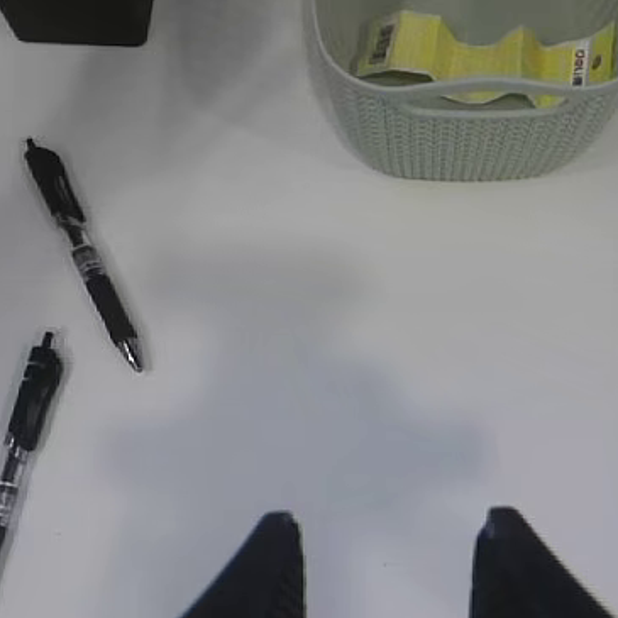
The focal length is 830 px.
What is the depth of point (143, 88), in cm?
46.4
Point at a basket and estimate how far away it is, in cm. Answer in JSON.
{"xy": [413, 134], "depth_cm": 38.3}
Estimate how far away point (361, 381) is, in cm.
40.2
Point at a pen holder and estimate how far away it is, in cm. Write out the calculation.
Location: (83, 16)
Opposite edges: (5, 16), (149, 16)
Size in pixels = 149 − 5 = 144 px
True size ≈ 7.6 cm
Depth = focal length × true size ÷ size in pixels = 830 × 7.6 ÷ 144 = 43.8 cm
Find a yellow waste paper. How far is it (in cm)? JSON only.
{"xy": [407, 41], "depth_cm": 44.3}
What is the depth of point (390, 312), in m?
0.41
